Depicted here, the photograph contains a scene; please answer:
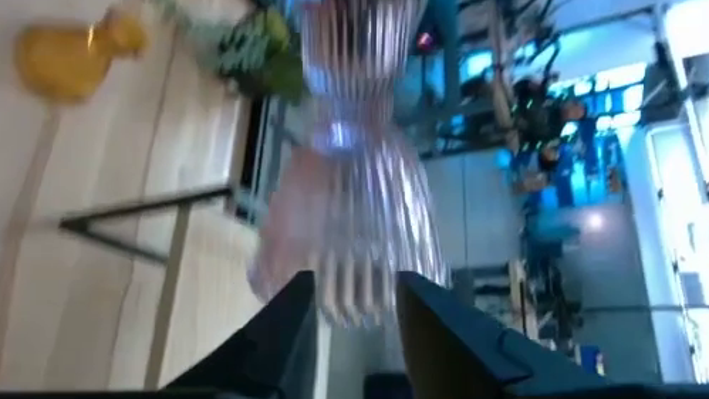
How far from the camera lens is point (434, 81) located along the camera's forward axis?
355.4 cm

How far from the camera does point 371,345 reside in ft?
9.148

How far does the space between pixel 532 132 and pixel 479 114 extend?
47.8 cm

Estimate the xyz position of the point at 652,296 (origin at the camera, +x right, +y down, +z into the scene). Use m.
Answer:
(2.332, 0.762, 3.734)

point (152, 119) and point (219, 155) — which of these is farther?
point (219, 155)

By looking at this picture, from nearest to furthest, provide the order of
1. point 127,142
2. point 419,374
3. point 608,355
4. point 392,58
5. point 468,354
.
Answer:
point 468,354 < point 419,374 < point 392,58 < point 127,142 < point 608,355

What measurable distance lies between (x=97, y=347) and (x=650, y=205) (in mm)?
4461

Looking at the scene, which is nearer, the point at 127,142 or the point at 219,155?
the point at 127,142

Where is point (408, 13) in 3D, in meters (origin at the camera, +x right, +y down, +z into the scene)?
(0.016, -0.057, 0.145)

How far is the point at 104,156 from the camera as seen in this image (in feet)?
1.319

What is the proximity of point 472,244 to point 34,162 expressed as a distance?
419.4 cm

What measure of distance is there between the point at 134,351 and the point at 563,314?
10.299 feet

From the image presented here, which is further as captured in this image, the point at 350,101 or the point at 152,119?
the point at 152,119

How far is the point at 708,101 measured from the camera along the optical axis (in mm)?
3993

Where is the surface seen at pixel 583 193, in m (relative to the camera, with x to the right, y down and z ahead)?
(1.971, -0.044, 4.132)

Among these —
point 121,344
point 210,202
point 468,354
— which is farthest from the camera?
point 121,344

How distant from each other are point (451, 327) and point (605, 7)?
15.431 ft

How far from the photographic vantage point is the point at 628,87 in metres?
4.135

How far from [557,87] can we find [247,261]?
4513mm

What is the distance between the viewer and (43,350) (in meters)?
0.329

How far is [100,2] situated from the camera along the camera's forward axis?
1.382 feet

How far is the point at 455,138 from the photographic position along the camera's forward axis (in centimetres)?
380.9

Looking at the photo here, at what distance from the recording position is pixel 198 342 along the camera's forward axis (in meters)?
0.284
